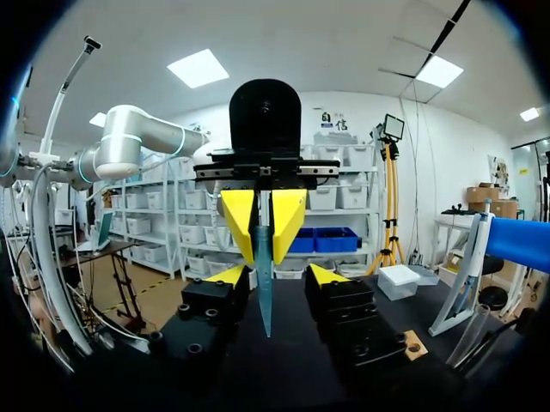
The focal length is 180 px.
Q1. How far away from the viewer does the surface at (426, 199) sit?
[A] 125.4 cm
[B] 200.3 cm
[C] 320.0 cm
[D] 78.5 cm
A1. [B]

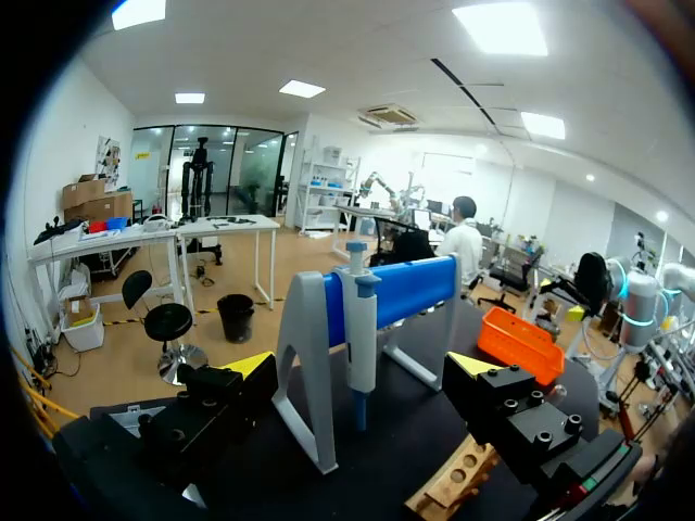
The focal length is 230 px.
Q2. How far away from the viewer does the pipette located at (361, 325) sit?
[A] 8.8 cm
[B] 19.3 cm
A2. [B]

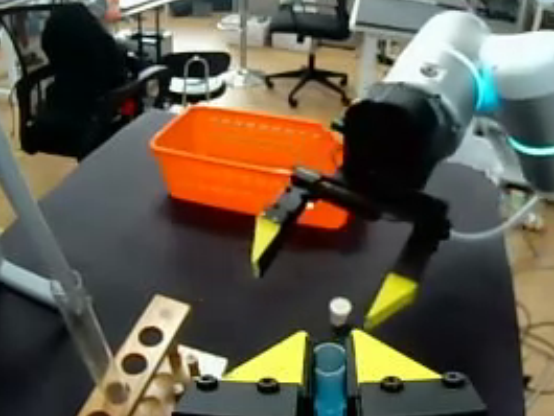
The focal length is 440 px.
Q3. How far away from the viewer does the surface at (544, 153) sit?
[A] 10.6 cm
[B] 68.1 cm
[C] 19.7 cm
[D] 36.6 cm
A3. [D]

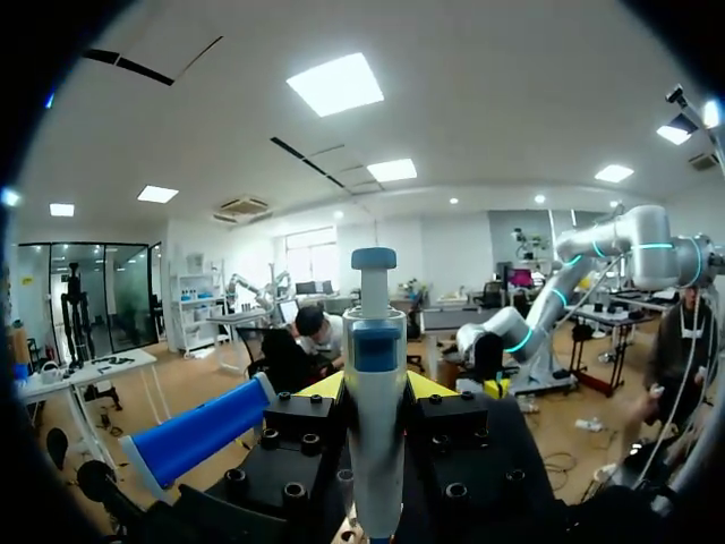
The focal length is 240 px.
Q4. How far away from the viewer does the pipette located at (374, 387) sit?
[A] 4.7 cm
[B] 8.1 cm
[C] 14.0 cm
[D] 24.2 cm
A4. [B]

